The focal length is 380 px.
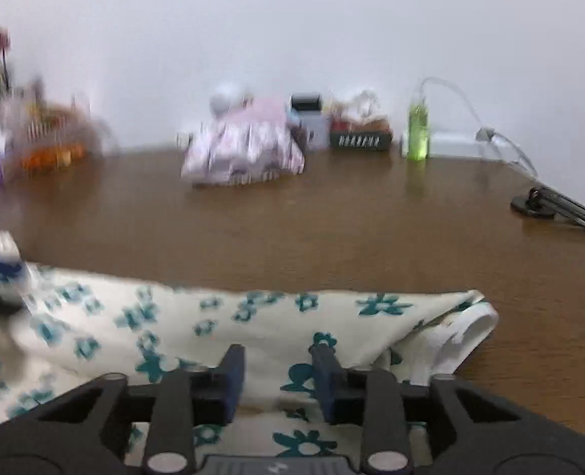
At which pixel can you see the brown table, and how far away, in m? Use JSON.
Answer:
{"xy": [330, 233], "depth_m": 0.355}

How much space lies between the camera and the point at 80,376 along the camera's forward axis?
0.179 m

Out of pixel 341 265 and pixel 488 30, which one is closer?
pixel 341 265

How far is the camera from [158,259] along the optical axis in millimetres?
328

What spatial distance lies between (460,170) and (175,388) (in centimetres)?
56.6

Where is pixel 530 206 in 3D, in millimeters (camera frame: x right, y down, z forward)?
(281, -41, 379)

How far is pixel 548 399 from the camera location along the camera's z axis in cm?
15.7

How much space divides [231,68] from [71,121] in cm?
41.5

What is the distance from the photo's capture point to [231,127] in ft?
1.765

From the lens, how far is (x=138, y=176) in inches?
23.73

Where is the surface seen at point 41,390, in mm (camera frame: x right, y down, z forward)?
(-142, 84, 165)

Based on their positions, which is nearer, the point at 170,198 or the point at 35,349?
the point at 35,349

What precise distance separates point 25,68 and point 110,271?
973 millimetres

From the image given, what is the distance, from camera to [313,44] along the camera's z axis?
0.662m

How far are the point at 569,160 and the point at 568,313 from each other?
1.833ft

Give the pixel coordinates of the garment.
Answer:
(199, 323)

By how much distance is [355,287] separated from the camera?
27.1 centimetres

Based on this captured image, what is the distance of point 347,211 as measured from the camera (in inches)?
15.92

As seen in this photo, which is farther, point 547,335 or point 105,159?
point 105,159
